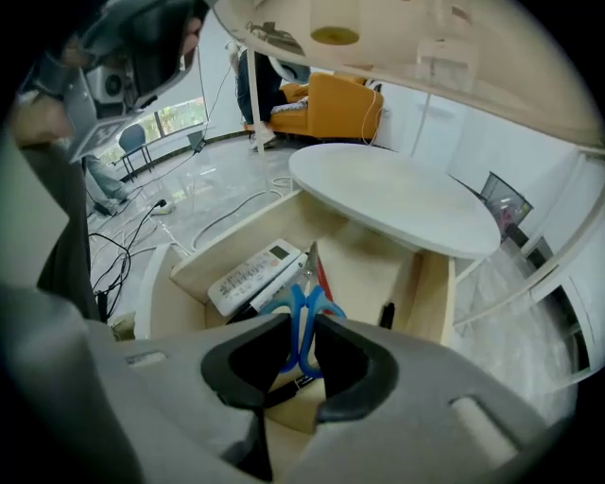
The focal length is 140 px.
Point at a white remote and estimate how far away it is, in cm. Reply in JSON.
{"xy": [250, 276], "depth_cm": 17.3}
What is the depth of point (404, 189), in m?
0.180
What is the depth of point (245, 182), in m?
0.638
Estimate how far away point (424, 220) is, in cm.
12.3
